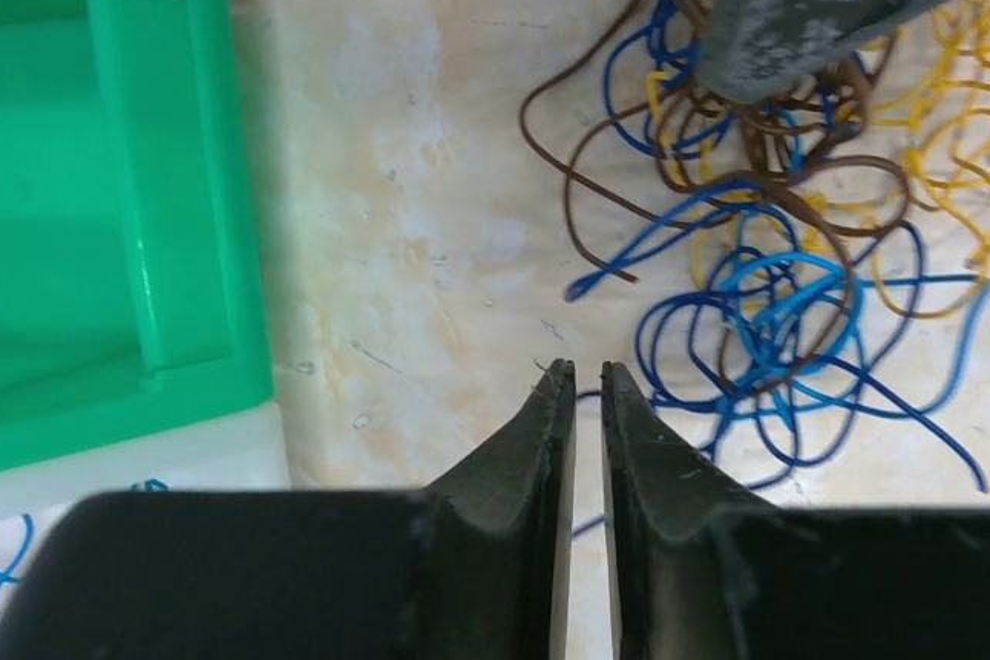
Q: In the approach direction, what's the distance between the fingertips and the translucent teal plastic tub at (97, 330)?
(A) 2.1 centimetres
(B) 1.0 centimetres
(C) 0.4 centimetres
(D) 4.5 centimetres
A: D
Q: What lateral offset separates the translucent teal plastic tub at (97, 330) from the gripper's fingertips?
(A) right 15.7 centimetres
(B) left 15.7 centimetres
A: B
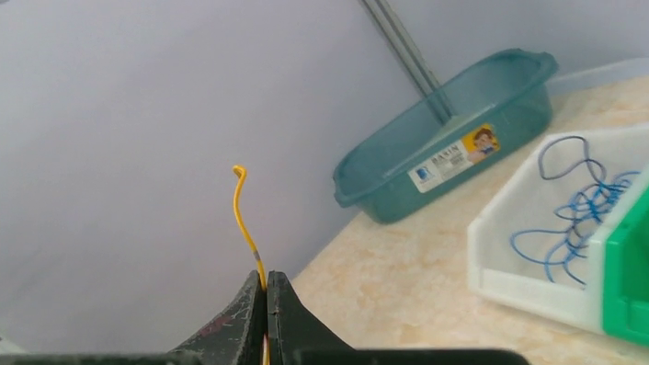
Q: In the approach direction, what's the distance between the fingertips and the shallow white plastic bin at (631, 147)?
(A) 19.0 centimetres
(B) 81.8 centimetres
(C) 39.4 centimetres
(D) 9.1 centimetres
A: A
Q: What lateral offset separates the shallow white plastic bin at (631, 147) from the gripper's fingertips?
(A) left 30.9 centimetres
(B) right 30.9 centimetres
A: B
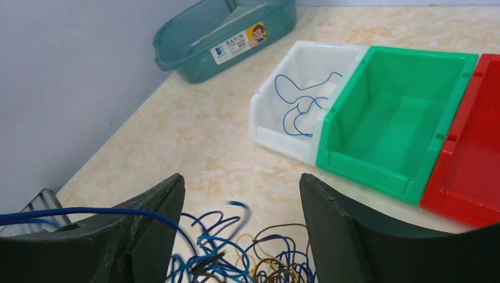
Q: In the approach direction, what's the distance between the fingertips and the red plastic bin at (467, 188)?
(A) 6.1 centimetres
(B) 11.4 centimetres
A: A
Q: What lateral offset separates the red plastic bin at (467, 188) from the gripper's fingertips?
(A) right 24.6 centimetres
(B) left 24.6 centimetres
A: A
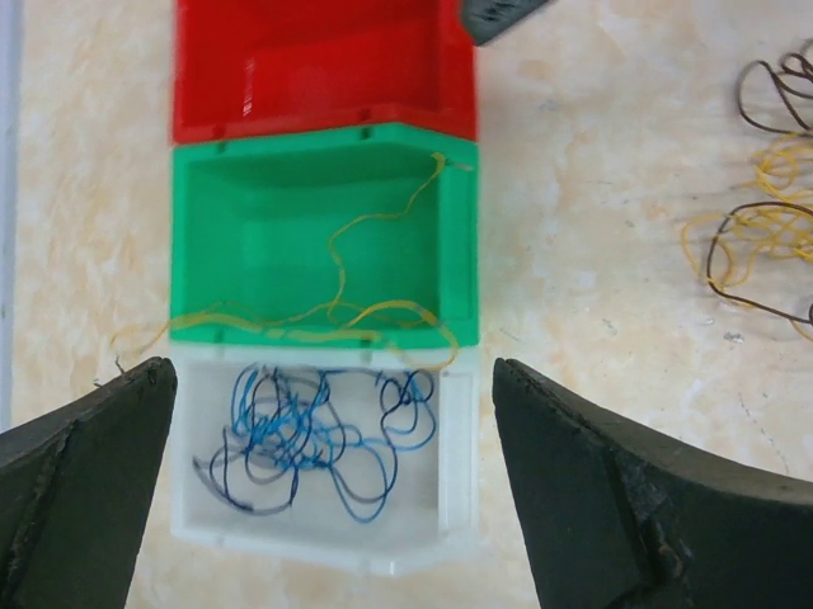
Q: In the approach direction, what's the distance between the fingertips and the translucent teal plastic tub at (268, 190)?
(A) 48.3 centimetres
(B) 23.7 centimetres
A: B
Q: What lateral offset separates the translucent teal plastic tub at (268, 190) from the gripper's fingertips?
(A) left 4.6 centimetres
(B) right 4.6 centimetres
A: A
